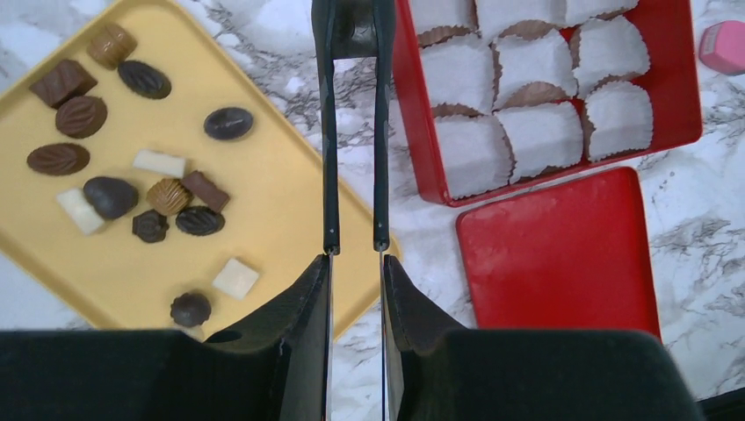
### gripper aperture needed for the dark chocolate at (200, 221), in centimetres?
The dark chocolate at (200, 221) has a width of 2.3 centimetres.

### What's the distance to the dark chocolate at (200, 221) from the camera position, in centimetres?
From the lens, the dark chocolate at (200, 221) is about 29.8 centimetres away.

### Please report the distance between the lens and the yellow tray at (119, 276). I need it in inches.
The camera sees the yellow tray at (119, 276) at a depth of 12.0 inches.

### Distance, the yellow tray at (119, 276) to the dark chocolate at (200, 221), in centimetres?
Going straight from the yellow tray at (119, 276) to the dark chocolate at (200, 221) covers 8.2 centimetres.

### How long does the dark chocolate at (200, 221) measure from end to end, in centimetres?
The object referred to as the dark chocolate at (200, 221) is roughly 3.6 centimetres long.

